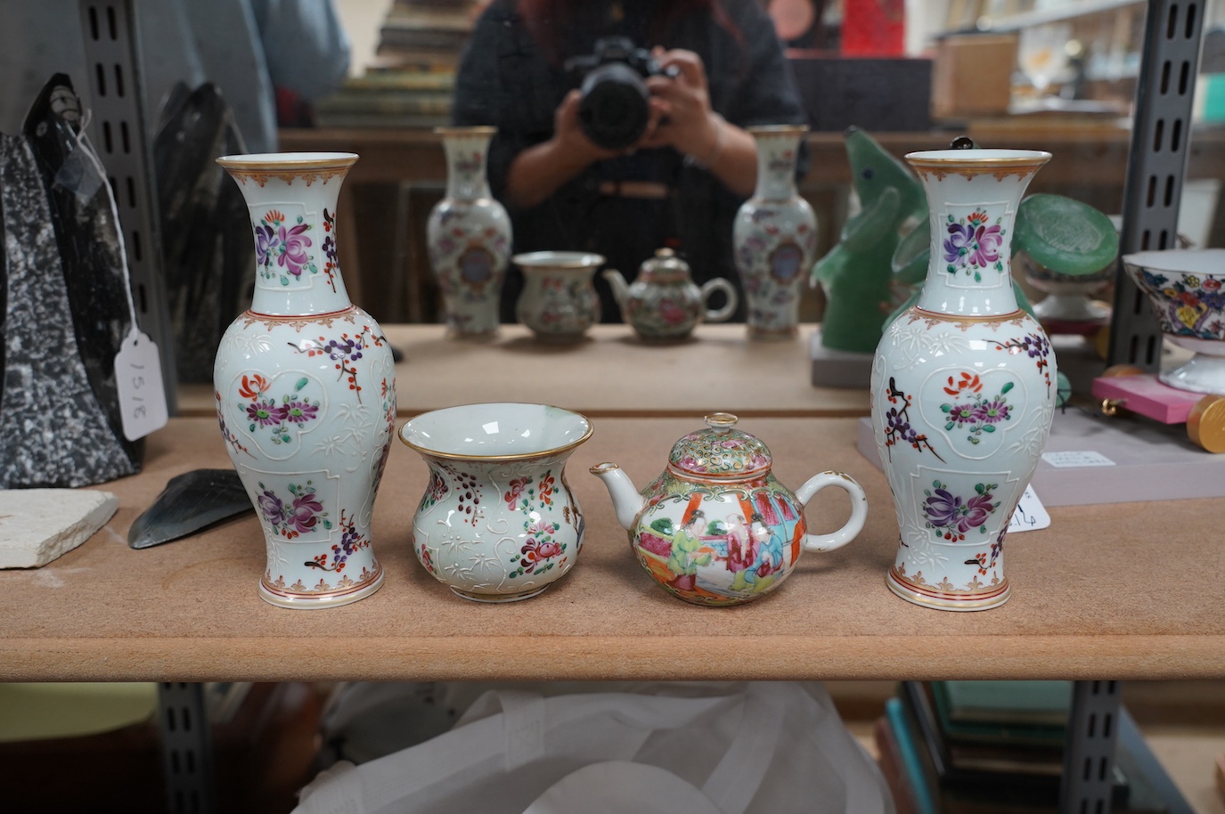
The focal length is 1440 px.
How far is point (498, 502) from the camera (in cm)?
75.7
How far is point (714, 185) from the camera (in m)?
1.258
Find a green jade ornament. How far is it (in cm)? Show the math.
Location: (868, 248)
Edge pixels: (845, 350), (887, 152)
Apparent size = √((887 − 845)² + (350 − 152)²) = 202 px
Physical size ≈ 16.0 cm
Depth = focal length × physical size ÷ apparent size = 1440 × 16.0 ÷ 202 = 114.1 cm
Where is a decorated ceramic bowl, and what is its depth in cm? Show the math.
Location: (497, 499)
Edge pixels: (497, 402), (497, 601)
Apparent size = 601 − 402 = 199 px
Physical size ≈ 10.5 cm
Depth = focal length × physical size ÷ apparent size = 1440 × 10.5 ÷ 199 = 76.0 cm
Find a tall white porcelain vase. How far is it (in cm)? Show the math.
Location: (963, 388)
Edge pixels: (948, 608), (977, 150)
Apparent size = √((977 − 948)² + (608 − 150)²) = 459 px
Physical size ≈ 23.5 cm
Depth = focal length × physical size ÷ apparent size = 1440 × 23.5 ÷ 459 = 73.7 cm
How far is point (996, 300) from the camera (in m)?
0.740
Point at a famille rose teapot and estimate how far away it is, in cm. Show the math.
Location: (722, 516)
Edge pixels: (615, 508), (862, 525)
Apparent size = √((862 − 615)² + (525 − 508)²) = 248 px
Physical size ≈ 13.0 cm
Depth = focal length × physical size ÷ apparent size = 1440 × 13.0 ÷ 248 = 75.5 cm
